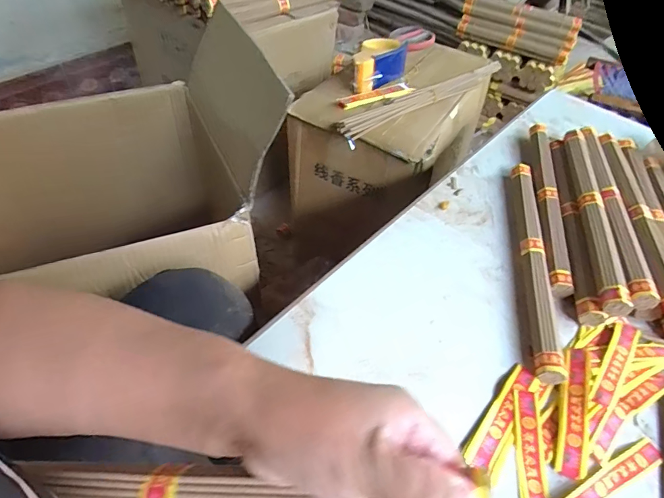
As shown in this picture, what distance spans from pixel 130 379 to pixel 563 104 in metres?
0.815

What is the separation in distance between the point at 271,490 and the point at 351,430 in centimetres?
6.1

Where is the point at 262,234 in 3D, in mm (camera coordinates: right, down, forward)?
(-172, -36, 1072)

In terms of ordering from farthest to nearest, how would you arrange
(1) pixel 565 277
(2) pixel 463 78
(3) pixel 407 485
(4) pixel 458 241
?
(2) pixel 463 78 > (4) pixel 458 241 > (1) pixel 565 277 > (3) pixel 407 485

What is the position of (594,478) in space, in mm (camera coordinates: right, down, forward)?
(218, 191, 359)

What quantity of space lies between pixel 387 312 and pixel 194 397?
0.904ft

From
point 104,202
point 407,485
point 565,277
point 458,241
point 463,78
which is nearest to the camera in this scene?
point 407,485

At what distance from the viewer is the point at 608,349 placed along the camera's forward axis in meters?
0.428

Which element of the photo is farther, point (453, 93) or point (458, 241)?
point (453, 93)

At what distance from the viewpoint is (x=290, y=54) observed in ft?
3.155

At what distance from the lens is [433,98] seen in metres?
0.788

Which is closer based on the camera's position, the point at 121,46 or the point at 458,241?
the point at 458,241

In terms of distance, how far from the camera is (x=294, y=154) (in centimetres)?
81.1

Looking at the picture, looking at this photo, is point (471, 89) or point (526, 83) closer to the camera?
point (471, 89)

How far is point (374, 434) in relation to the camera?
0.612ft

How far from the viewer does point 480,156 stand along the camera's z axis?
25.47 inches

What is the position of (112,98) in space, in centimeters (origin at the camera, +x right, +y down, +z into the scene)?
(-35.9, -24.6, 70.5)

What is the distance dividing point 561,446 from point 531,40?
3.882 ft

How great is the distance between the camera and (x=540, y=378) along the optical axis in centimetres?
41.6

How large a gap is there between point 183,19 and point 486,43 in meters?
0.848

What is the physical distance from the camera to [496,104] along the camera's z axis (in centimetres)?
134.7

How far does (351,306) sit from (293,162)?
1.466ft

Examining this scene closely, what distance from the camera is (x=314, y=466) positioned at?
180mm
